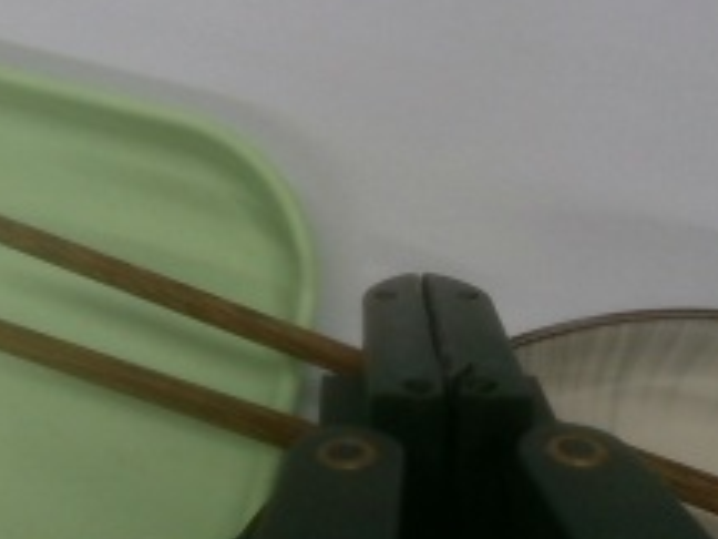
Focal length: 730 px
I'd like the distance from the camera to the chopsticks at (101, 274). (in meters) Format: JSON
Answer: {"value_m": 0.138}
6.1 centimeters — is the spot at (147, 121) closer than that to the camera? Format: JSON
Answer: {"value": false}
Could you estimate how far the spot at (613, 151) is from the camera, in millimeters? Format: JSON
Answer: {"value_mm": 134}
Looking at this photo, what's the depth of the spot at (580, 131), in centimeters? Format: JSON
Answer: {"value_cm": 13.5}
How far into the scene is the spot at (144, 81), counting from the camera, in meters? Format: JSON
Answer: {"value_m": 0.141}
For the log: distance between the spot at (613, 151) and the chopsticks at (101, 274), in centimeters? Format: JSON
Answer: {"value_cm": 9.9}
